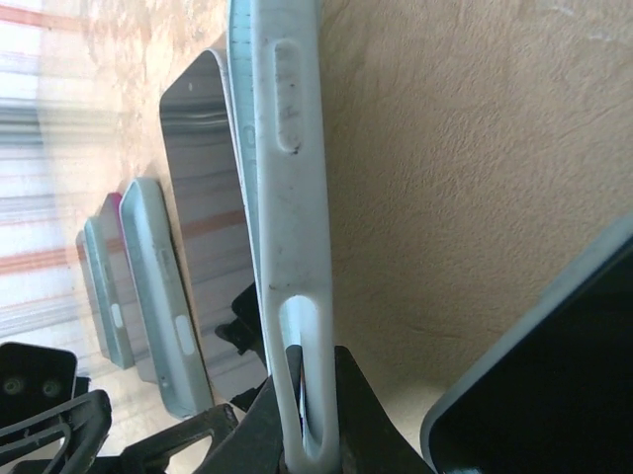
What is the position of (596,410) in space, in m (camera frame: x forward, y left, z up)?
(0.060, -0.044, -0.027)

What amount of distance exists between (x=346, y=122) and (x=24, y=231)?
0.800m

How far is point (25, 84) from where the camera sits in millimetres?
629

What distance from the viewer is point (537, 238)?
72 mm

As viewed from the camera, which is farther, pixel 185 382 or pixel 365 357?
pixel 185 382

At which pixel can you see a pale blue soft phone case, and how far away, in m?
(282, 197), 0.064 m

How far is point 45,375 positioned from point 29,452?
6.7 centimetres

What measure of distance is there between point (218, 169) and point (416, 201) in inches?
3.81

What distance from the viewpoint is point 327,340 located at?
0.065m

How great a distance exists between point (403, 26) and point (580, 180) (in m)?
0.051

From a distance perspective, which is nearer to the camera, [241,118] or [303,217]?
[303,217]

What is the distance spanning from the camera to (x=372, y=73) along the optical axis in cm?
9.7

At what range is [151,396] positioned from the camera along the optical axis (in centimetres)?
33.3

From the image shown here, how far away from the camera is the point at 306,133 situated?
0.065 meters

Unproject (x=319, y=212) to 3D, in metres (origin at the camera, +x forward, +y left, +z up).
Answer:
(0.064, -0.001, 0.004)

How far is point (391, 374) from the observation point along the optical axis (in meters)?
0.107

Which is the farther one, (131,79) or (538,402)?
(131,79)

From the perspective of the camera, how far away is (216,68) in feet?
0.475
